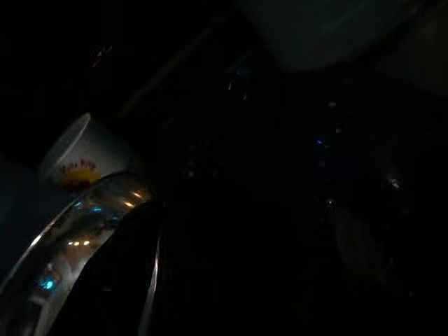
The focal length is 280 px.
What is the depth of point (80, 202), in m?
0.16
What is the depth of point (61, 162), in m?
0.29
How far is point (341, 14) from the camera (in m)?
0.21
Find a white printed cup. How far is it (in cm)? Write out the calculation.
Position in the image: (79, 150)
Endpoints: (67, 188), (112, 134)
Size in the image = √((112 - 67)² + (188 - 134)²) = 70 px
Physical size ≈ 7.6 cm
Depth = focal length × physical size / size in the image = 280 × 7.6 / 70 = 30.4 cm
